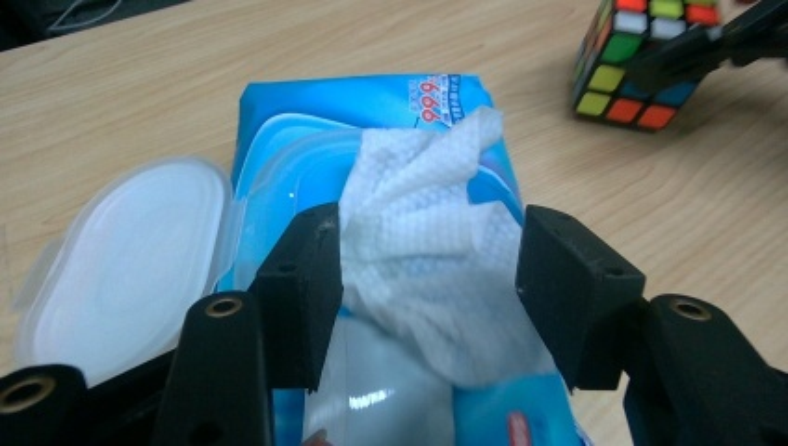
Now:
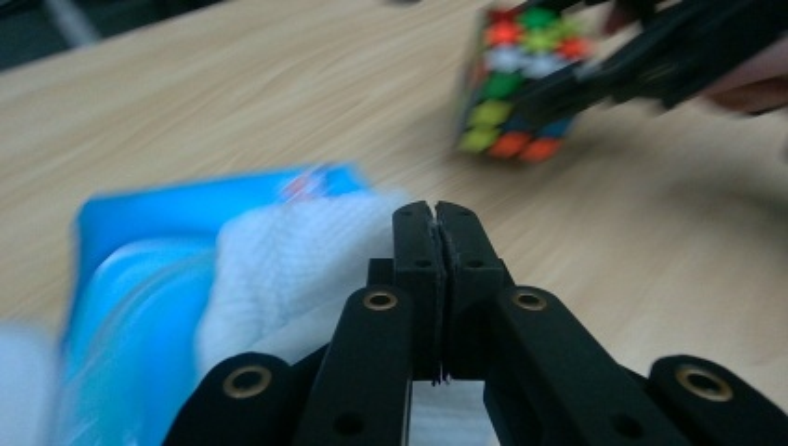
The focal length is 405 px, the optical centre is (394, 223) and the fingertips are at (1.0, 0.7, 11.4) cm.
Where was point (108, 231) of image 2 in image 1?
[267, 104]
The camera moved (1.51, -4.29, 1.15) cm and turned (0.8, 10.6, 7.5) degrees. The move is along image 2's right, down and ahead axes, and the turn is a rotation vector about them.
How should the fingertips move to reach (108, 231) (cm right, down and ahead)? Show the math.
In image 1: (267, 104)
Lens distortion: small
Without the rotation = (267, 104) rotated by (-0.8, -10.6, -7.5) degrees = (164, 125)
Disparity in y = 125 − 231 = -106 px
Pixels from centre = 125 − 223 = -98 px
Depth = (focal length × move down − pixels from centre × move ahead) ÷ disparity = (405 × (-4.29) − (-98) × 1.15) ÷ (-106) = (-1737.45 − (-112.7)) ÷ (-106) = -1624.75 ÷ (-106) = 15.3 cm
Right of the camera = (x − centre x) × depth ÷ focal length = (108 − 394) × 15.3 ÷ 405 = -10.8 cm
Down from the camera = (y − centre y) × depth ÷ focal length = (231 − 223) × 15.3 ÷ 405 = 0.3 cm
Offset = (right, down, depth) − fingertips = (-10.8, 0.3, 15.3) − (1.0, 0.7, 11.4) = (-11.8, -0.4, 3.9) cm
Between the fingers? no
